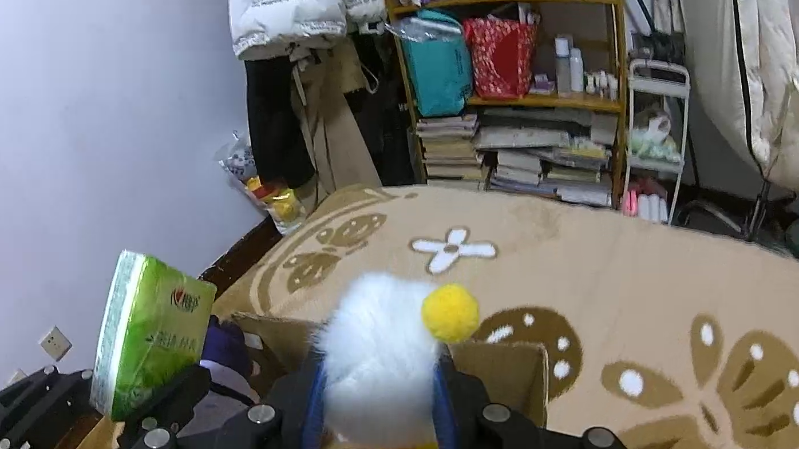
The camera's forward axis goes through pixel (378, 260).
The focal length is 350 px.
Taking the camera as the origin, where is the green tissue pack? Express it as x, y, z in centimeters along x forward, y right, z up. (12.8, -9.4, -2.3)
Using the camera axes x forward, y right, z up, what are the x, y, z coordinates of the yellow plush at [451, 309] in centimeters? (9.5, 2.0, -1.5)
